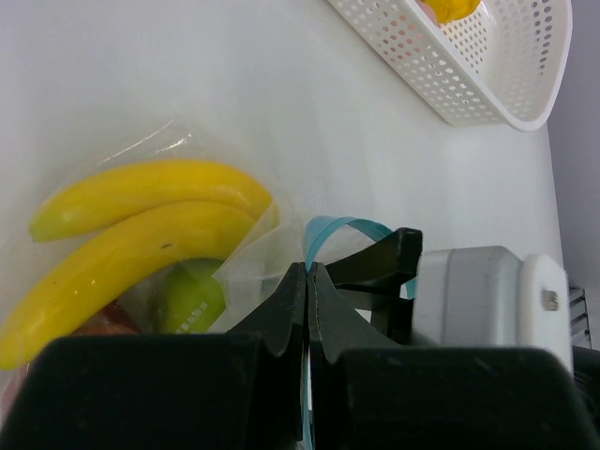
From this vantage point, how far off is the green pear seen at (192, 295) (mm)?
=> 227 mm.
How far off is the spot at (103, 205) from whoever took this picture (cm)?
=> 21.5 cm.
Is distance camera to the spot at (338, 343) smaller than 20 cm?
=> Yep.
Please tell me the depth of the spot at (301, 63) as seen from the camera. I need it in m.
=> 0.337 m.
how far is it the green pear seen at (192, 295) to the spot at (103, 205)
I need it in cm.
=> 7.5 cm.
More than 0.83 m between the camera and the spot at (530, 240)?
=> Nope.
